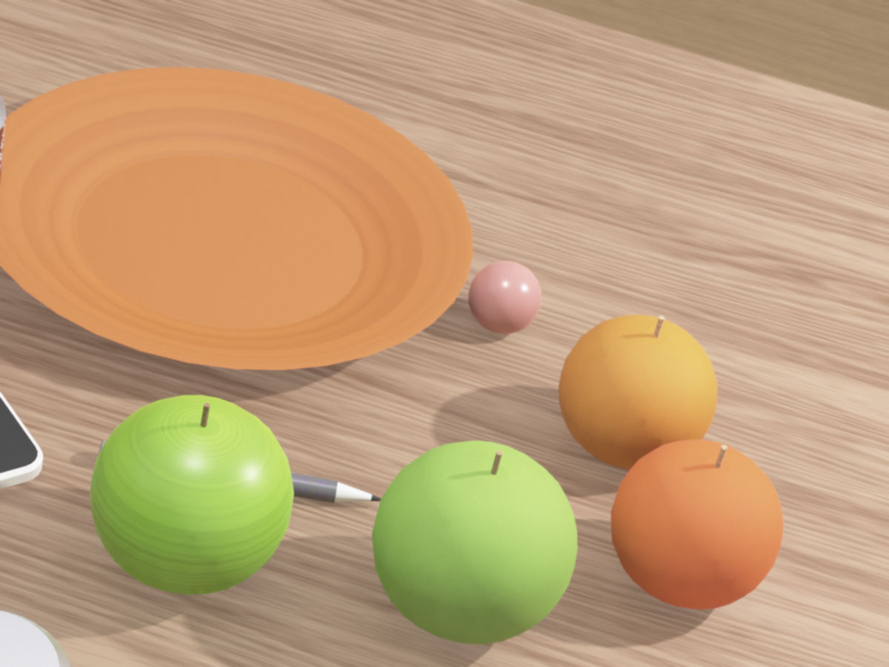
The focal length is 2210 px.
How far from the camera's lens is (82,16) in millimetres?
1160

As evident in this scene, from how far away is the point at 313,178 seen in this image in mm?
1075

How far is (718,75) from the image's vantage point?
123.9cm

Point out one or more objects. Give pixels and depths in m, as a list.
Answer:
- ball (504, 297): 0.994 m

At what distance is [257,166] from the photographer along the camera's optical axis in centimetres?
107.7

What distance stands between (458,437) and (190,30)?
0.329m

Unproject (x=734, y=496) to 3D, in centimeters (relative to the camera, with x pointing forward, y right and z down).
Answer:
(86.3, 11.3, 6.4)

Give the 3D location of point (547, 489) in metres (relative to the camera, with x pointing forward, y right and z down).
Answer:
(0.835, 0.039, 0.059)

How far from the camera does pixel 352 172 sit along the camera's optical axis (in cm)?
107.7

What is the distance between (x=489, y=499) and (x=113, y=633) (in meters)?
0.150

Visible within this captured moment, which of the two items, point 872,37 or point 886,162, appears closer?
point 886,162

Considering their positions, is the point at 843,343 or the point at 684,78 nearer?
the point at 843,343

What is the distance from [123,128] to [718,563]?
0.384m

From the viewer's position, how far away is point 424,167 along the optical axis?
1.073 m

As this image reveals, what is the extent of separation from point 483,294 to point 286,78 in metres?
0.217

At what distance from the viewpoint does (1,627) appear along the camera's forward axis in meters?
0.642

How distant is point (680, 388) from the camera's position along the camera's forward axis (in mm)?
922

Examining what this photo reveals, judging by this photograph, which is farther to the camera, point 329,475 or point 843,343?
point 843,343
